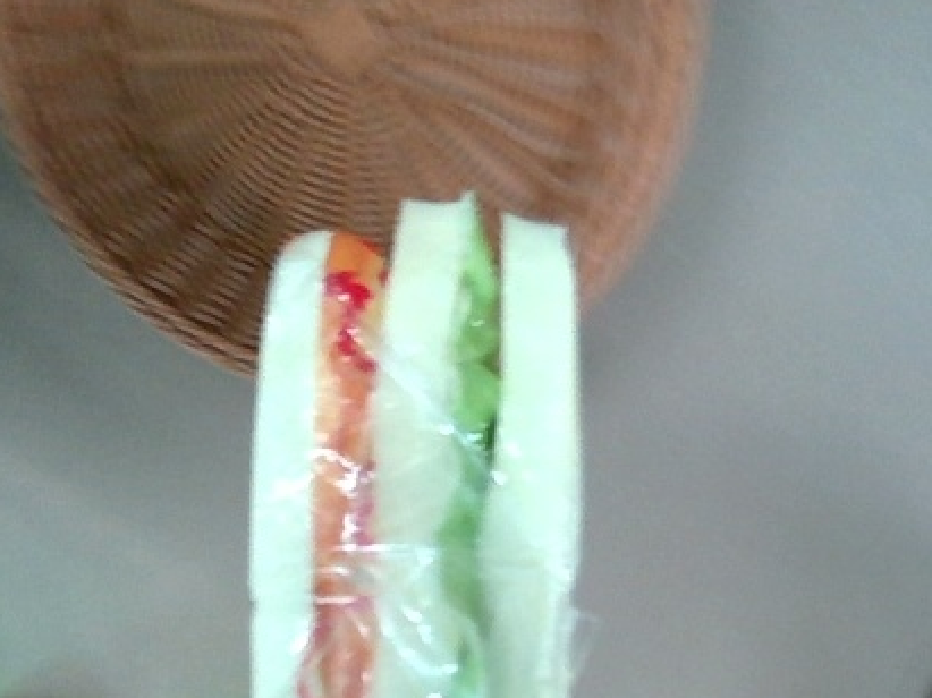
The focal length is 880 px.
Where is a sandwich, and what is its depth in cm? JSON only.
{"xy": [416, 588], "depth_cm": 10.6}
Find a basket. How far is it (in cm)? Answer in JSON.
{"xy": [334, 91], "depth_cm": 39.4}
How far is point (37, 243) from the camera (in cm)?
45.4
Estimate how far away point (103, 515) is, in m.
0.513
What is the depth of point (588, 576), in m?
0.474
